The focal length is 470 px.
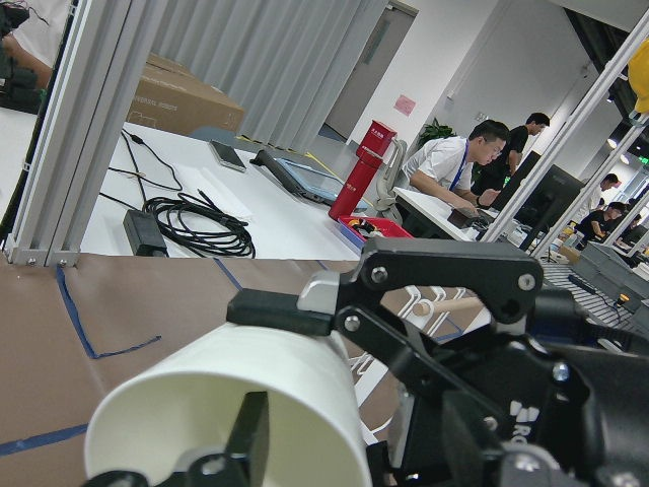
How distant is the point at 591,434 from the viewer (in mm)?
146

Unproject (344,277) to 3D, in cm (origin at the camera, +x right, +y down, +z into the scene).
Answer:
(0.6, 1.2, 17.2)

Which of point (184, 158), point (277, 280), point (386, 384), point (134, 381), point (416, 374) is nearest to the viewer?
point (134, 381)

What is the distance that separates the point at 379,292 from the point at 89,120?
1.284ft

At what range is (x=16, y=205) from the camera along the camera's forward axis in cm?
48.4

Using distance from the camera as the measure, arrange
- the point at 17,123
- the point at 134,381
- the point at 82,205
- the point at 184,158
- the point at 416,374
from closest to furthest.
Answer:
1. the point at 134,381
2. the point at 416,374
3. the point at 82,205
4. the point at 17,123
5. the point at 184,158

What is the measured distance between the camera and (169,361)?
0.462ft

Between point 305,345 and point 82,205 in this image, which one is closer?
point 305,345

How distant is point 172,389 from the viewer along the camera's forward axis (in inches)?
6.58

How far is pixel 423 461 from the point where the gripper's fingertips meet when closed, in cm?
3.3

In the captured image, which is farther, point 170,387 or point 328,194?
point 328,194

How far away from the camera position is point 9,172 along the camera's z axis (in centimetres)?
77.3

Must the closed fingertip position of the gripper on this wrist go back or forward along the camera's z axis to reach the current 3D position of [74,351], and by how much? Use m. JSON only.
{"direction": "forward", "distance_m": 0.285}

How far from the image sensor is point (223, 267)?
0.709 metres

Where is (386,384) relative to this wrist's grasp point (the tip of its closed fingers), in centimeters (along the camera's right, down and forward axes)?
(7.2, 13.8, 50.4)

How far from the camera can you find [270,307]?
0.532ft

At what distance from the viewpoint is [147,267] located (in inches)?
24.12

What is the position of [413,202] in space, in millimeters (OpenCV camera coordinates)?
(410, -205, 2235)

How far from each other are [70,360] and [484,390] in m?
0.400

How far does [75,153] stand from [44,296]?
0.151 metres

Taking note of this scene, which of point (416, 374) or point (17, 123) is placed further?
point (17, 123)

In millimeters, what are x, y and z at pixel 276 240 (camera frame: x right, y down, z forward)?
(-115, -10, 1067)

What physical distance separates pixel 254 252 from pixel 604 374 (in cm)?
83.6

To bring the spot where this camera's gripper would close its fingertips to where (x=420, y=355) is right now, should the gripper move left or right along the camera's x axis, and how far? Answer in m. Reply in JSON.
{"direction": "right", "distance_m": 0.020}

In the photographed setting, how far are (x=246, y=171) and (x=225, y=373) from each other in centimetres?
128.1

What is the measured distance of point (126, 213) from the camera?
80.6cm

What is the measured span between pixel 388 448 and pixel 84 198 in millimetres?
432
